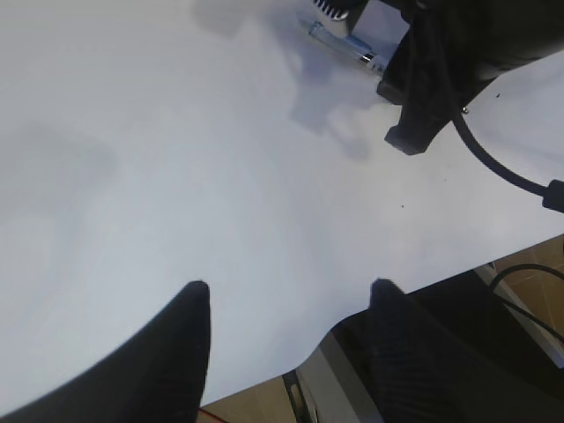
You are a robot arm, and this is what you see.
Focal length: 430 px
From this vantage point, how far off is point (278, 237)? 0.339m
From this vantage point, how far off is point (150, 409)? 0.072m
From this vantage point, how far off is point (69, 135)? 0.316m
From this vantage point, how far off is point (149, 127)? 0.321m
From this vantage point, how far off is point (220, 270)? 0.337m
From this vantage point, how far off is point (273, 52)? 0.327m
